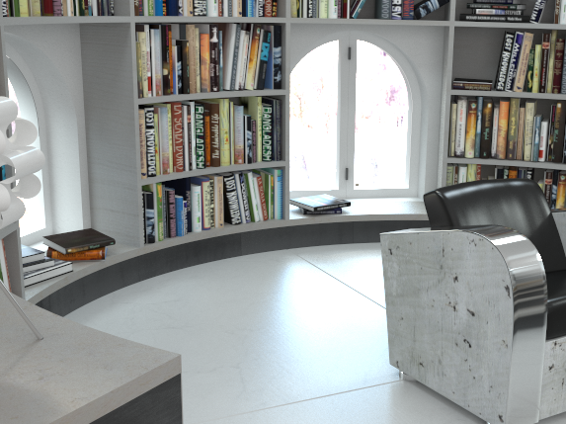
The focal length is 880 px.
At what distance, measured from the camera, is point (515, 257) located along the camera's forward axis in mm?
2705

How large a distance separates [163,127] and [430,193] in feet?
5.49

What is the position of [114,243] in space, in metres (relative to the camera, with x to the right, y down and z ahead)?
(-0.80, 0.15, 4.25)

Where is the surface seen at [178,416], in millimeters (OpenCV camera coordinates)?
(-208, 408, 1753)

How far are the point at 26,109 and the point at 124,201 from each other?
37.0 feet

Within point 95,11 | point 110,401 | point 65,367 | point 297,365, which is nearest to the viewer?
point 110,401

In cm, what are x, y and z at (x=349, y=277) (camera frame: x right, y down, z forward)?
(34, 34, 450)

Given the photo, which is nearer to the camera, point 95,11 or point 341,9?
point 95,11

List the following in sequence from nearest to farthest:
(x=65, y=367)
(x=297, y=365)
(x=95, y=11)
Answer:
(x=65, y=367)
(x=297, y=365)
(x=95, y=11)

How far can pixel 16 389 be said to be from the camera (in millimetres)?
1583

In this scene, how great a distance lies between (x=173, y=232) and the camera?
15.0 ft

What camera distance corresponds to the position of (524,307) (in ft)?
8.83

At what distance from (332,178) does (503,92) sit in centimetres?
2741

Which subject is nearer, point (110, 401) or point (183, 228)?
point (110, 401)

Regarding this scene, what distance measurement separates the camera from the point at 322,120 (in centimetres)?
3186

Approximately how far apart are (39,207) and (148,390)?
46.4 feet

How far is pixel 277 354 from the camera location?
11.5ft

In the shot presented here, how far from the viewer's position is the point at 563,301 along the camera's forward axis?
2825 millimetres

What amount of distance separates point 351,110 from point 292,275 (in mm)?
1343

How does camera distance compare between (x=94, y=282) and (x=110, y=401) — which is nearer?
(x=110, y=401)

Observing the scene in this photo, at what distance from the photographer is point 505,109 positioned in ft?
16.2

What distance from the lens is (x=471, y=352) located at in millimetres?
2874

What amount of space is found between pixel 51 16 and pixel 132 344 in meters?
2.38
